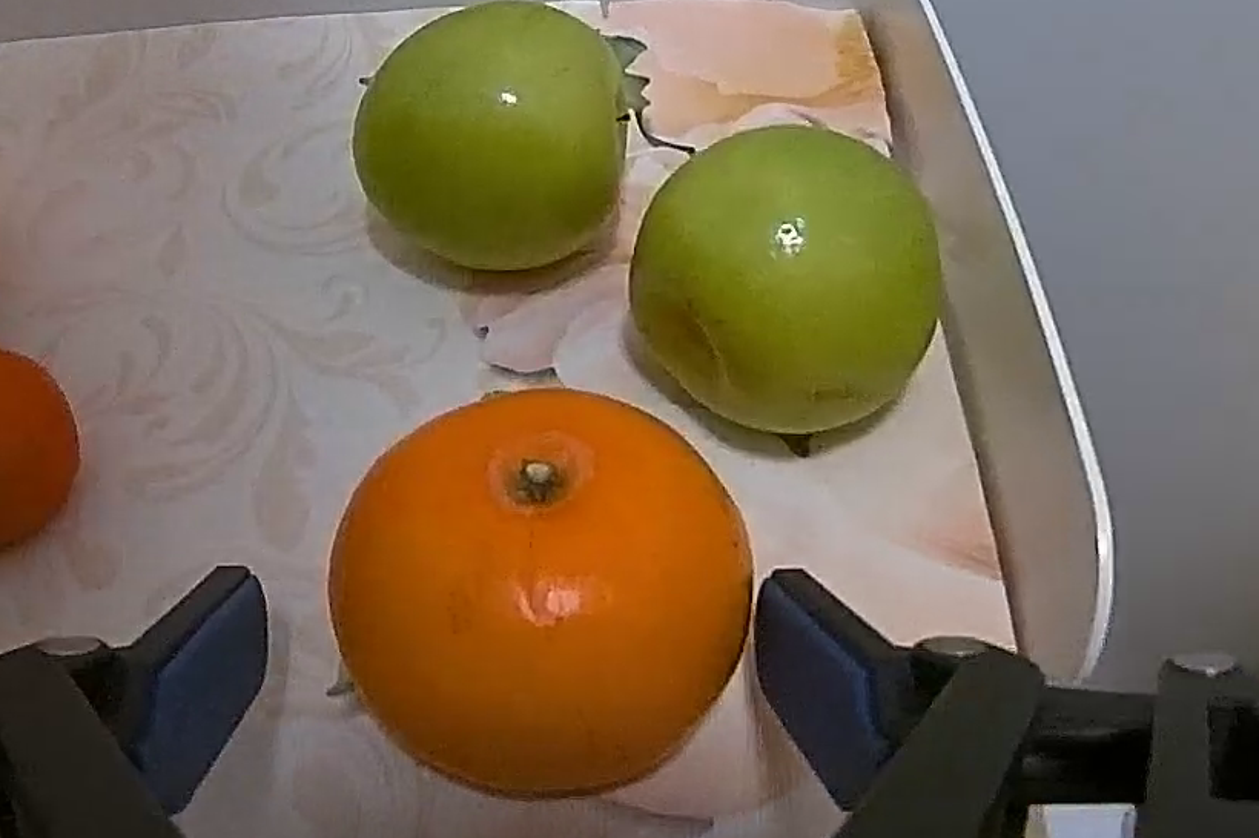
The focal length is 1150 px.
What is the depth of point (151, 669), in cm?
10.2
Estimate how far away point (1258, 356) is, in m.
0.465
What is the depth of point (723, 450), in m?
0.199
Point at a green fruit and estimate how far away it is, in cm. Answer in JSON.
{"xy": [789, 252], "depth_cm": 17.2}
